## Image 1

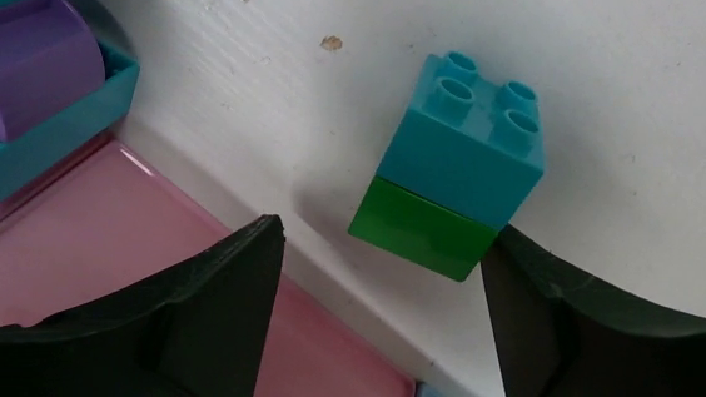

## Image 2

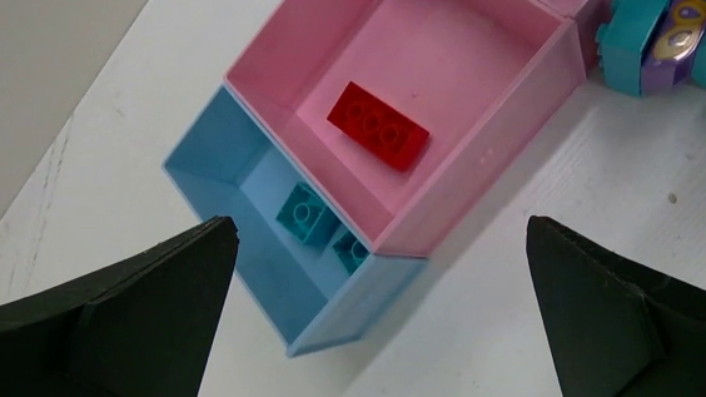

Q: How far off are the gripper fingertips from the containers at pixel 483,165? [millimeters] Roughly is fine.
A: 141 millimetres
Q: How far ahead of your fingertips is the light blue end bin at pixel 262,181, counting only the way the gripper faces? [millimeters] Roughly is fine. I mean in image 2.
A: 155 millimetres
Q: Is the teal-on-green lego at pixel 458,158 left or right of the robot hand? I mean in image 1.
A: Right
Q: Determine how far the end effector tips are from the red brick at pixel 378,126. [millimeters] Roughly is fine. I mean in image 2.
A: 182 millimetres
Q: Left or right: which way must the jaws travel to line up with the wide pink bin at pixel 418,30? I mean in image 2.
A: Right
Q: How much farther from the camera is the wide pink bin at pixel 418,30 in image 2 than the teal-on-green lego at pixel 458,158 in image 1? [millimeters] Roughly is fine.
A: 243 millimetres
